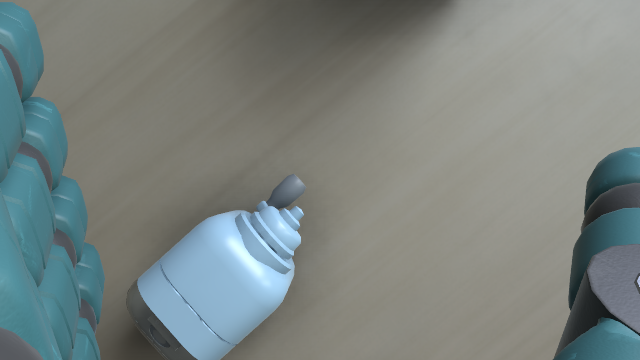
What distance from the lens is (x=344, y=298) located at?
0.348m

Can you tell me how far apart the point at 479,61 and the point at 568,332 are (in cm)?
25.7

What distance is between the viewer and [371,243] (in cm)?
34.8

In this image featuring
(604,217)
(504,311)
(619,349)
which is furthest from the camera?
(504,311)

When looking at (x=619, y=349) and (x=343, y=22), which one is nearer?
(x=619, y=349)

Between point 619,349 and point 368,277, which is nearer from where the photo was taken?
point 619,349

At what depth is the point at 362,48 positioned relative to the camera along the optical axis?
1.147 feet

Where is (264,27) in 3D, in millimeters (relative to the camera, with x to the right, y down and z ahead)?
(-36, -99, 351)

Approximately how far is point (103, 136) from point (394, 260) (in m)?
0.206

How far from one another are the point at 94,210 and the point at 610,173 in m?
0.304

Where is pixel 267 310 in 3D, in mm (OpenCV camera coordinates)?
(-27, 66, 274)

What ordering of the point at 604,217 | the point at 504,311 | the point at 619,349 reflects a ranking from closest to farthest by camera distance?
the point at 619,349 < the point at 604,217 < the point at 504,311

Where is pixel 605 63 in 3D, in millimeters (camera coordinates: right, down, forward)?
(183, -75, 346)

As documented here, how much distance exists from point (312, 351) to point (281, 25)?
0.212 meters

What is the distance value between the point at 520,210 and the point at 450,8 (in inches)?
5.43

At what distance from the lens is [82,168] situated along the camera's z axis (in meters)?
0.352

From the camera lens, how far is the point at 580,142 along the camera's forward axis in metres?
0.346

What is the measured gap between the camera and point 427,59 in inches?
13.72

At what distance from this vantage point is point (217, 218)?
0.279 m

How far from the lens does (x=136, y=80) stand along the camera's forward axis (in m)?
0.352

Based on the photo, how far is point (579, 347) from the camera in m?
0.101

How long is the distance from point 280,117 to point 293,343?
14.6 cm

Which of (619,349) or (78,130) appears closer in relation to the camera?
(619,349)
